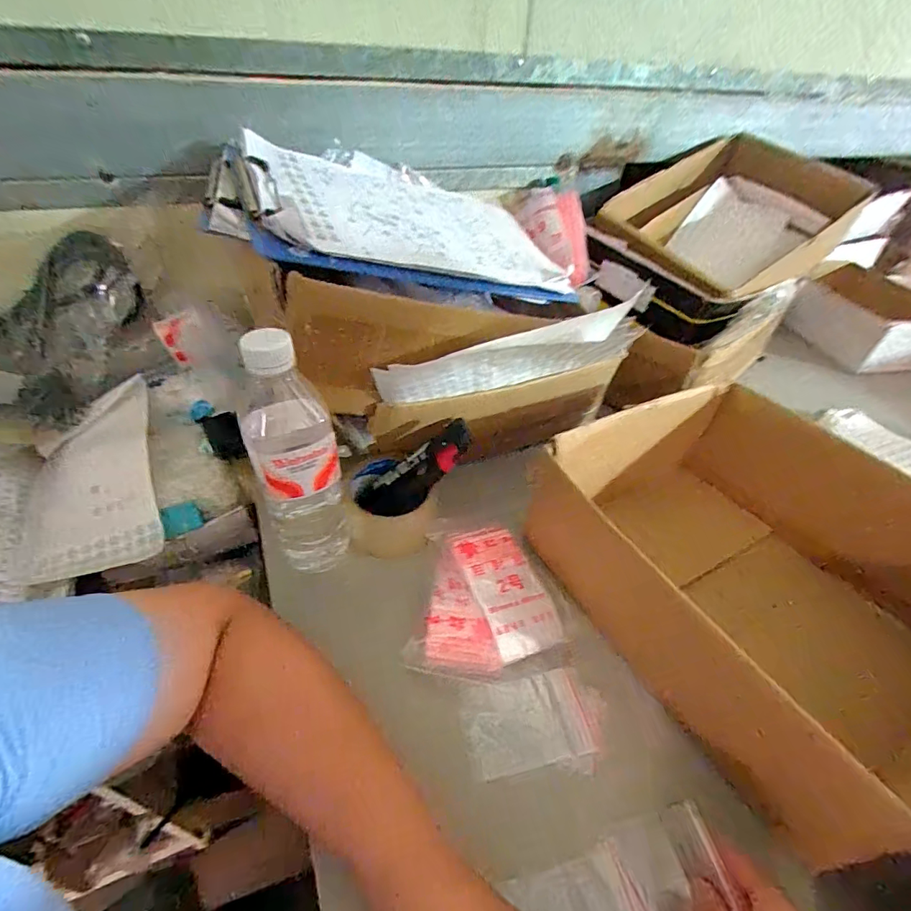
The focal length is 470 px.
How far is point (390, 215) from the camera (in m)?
0.462
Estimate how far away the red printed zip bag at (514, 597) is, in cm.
41.3
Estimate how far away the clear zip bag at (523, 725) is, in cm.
34.7
